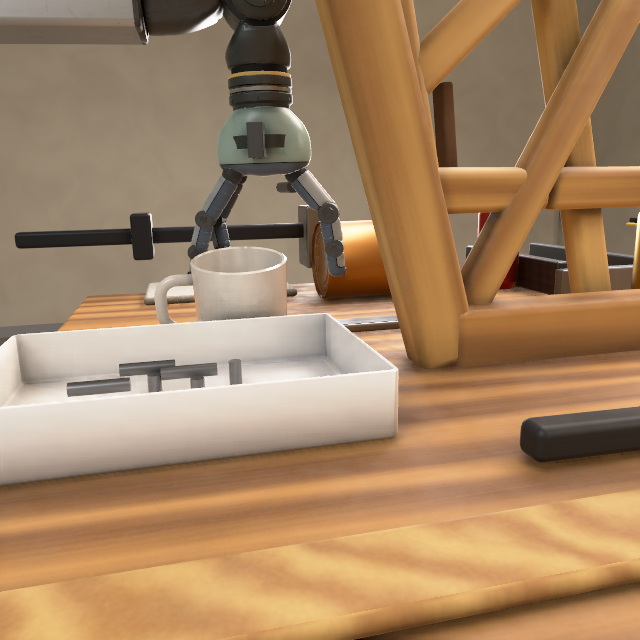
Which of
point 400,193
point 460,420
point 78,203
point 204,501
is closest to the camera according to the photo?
point 204,501

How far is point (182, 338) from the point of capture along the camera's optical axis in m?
0.494

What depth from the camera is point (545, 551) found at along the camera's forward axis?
228 mm

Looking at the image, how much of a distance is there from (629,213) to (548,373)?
4.926 m

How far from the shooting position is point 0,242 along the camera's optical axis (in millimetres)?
4505

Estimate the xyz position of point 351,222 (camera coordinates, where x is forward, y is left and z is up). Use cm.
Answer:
(82.6, -4.5, 13.9)

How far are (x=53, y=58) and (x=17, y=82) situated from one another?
0.319 meters

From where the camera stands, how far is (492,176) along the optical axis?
1.635 ft

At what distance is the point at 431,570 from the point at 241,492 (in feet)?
0.386

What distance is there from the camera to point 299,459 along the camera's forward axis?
33.7 cm

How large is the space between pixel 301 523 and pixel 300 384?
8.8 cm

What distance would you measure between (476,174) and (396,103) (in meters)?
0.097

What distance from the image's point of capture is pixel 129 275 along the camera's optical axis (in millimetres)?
4782

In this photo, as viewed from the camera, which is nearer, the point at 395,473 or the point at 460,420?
the point at 395,473

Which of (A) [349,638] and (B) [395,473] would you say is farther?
(B) [395,473]

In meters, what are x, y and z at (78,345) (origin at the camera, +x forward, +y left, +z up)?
(0.475, 0.198, -0.021)

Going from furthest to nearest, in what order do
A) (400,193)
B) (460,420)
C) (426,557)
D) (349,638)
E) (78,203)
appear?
(78,203) → (400,193) → (460,420) → (426,557) → (349,638)

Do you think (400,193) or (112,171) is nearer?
(400,193)

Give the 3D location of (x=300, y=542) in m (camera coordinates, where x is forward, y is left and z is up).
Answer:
(0.257, 0.009, -0.099)

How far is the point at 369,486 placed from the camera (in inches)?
12.00

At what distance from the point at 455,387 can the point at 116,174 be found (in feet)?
15.248

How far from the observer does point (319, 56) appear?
15.683 ft

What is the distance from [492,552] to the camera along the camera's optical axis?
0.748 ft
